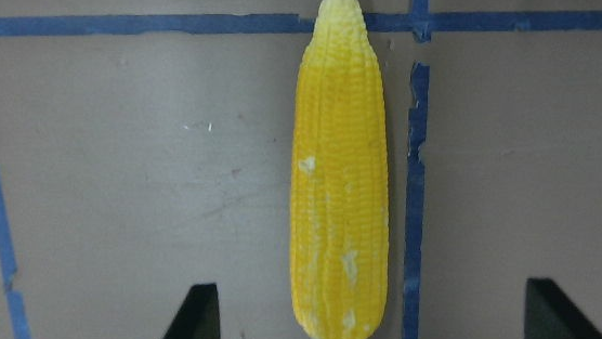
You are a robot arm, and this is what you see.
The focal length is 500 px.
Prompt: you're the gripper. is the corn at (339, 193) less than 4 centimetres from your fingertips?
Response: no

